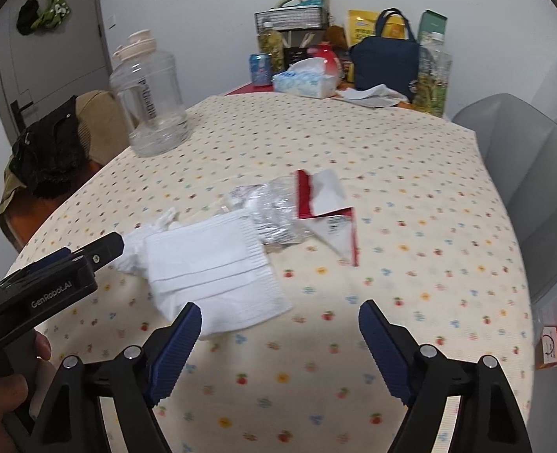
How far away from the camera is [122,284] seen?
18.4cm

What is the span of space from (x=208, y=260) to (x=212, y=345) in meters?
0.064

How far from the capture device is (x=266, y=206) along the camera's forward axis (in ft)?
0.688

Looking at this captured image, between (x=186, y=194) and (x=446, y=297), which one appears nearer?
(x=446, y=297)

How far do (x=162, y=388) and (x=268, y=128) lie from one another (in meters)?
0.402

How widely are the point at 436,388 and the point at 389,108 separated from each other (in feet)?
1.875

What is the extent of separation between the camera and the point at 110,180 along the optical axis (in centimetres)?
33.2

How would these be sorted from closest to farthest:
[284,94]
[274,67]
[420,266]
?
[420,266] < [284,94] < [274,67]

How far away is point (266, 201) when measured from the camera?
0.697ft

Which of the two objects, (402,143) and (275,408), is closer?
(275,408)

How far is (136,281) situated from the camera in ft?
0.616

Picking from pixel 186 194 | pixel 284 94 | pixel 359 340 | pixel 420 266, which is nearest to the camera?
pixel 359 340

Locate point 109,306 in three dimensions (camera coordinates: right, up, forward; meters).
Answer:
(-0.153, -0.069, 0.168)

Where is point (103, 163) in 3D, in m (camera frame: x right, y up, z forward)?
(-0.444, 0.167, 0.482)

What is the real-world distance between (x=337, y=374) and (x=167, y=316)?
4.88 inches

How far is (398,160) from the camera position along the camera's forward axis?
1.001 ft

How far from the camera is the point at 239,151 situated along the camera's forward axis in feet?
1.104

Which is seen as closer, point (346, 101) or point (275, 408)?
point (275, 408)

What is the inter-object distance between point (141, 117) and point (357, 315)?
41.4 centimetres

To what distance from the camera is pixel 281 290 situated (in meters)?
0.176

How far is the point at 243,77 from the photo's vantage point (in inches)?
38.46

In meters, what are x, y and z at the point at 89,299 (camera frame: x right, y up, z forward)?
(-0.184, -0.068, 0.173)

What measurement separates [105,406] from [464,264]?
1.077 feet
